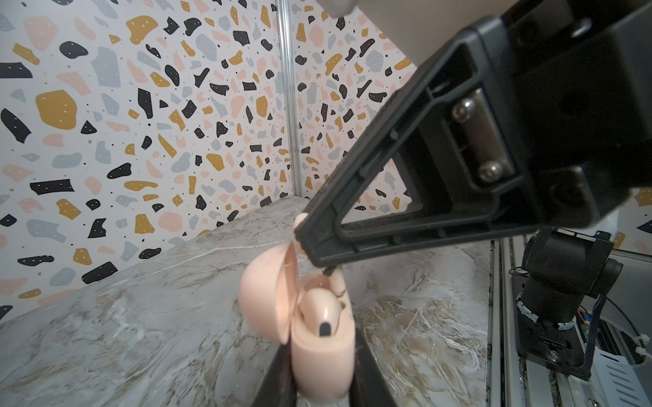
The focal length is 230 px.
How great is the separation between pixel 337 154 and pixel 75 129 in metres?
0.693

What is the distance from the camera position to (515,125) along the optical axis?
0.235 ft

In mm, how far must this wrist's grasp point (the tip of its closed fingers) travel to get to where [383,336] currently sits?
305

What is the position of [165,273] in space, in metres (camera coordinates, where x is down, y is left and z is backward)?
(0.125, 0.354, -0.518)

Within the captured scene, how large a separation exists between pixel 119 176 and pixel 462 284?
77.6cm

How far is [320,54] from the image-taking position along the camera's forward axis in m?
0.782

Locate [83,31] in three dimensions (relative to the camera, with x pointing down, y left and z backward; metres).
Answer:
(-0.328, 0.452, -0.436)

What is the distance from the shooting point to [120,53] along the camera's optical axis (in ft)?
1.586

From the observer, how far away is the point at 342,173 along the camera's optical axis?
0.081 m

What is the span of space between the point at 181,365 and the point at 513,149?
42.5 cm

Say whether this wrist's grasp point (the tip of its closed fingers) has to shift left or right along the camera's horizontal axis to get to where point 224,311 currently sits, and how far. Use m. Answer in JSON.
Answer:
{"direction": "left", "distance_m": 0.173}

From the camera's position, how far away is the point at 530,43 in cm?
6.8

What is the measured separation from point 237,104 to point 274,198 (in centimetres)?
35.0

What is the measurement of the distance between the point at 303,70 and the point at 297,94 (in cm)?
8.2

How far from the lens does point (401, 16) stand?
0.099m

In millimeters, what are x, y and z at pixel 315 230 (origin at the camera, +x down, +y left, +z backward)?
(5, 2, -82)

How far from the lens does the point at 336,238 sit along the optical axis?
0.084m

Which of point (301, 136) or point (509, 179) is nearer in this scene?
point (509, 179)

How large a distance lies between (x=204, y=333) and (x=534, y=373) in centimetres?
47.8

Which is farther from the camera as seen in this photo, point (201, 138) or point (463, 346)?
point (201, 138)

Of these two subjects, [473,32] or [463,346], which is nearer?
[473,32]

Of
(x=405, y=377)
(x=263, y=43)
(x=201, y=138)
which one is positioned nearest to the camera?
(x=405, y=377)

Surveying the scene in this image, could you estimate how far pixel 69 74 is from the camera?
435 millimetres

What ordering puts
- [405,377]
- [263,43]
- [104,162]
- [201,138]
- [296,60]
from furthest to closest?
[296,60] → [263,43] → [201,138] → [104,162] → [405,377]

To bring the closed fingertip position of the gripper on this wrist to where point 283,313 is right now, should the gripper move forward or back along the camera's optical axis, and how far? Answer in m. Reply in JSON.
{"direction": "back", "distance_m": 0.020}

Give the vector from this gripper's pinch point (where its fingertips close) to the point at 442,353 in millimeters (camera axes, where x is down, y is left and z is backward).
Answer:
(135, -175, -235)

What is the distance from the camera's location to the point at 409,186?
117 mm
